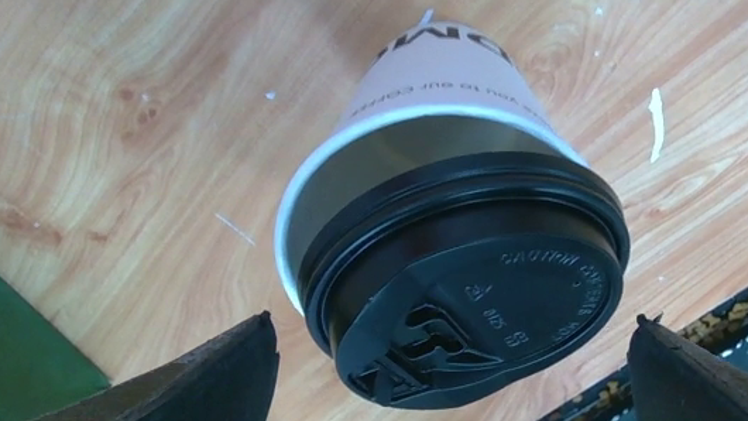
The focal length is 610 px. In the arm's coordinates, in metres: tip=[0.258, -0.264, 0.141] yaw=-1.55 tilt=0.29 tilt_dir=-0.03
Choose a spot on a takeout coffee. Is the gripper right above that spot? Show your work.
Takeout coffee: at (459, 263)
Spot straight below the gripper: (452, 323)
Offset right in the image ≈ 0.001 m
Offset up in the image ≈ 0.022 m
Image right, in the arm's axes = (cos(yaw), sin(yaw)) = (cos(-1.55), sin(-1.55)) = (0.021, -1.000)
Image up, in the arm's axes = (-sin(yaw), cos(yaw)) = (1.000, 0.021)
Move = offset right × image right + offset up × image up = 0.001 × (0.021, -1.000) + 0.022 × (1.000, 0.021) = (0.022, -0.001) m
Target = tip + move = (0.258, -0.264) + (0.022, -0.001) = (0.280, -0.265) m
Distance to move = √(0.022² + (-0.001)²) = 0.022 m
Lined up (within 0.02 m)? 0.022 ≥ 0.02, so no
